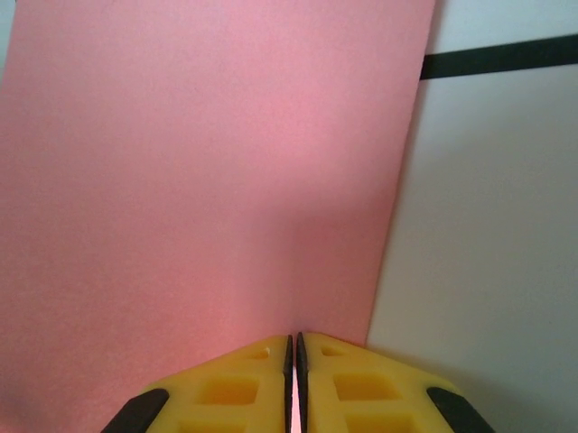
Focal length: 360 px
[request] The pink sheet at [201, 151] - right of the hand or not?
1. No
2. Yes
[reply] 1. No
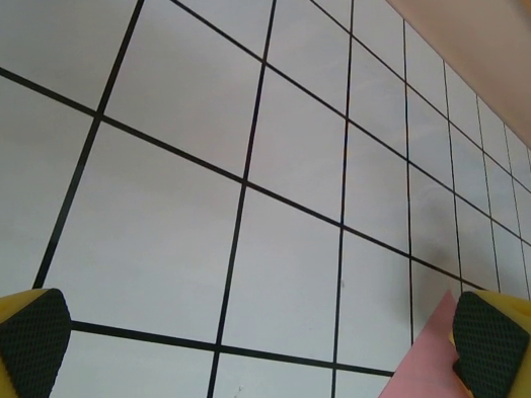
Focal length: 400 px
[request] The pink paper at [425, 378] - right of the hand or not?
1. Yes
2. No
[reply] 1. Yes
